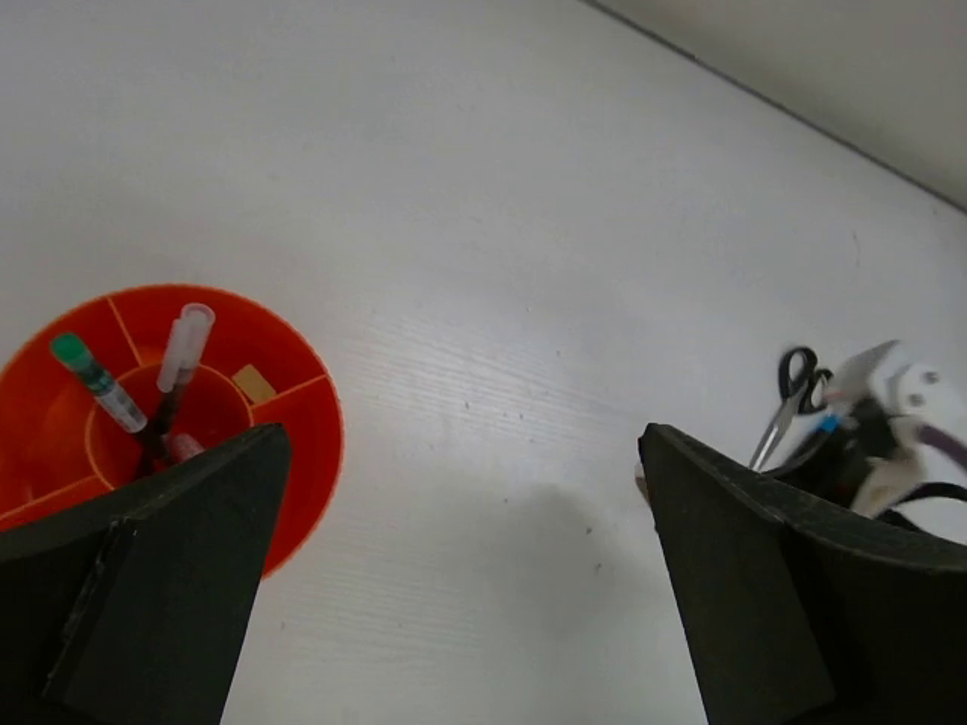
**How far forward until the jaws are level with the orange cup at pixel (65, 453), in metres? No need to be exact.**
Estimated 0.06 m.

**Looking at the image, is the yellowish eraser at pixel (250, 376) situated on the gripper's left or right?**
From what I can see, left.

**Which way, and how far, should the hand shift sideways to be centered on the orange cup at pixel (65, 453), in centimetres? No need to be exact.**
I'd say 19 cm left.

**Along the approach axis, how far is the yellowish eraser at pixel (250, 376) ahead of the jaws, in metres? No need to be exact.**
That'd be 0.11 m.

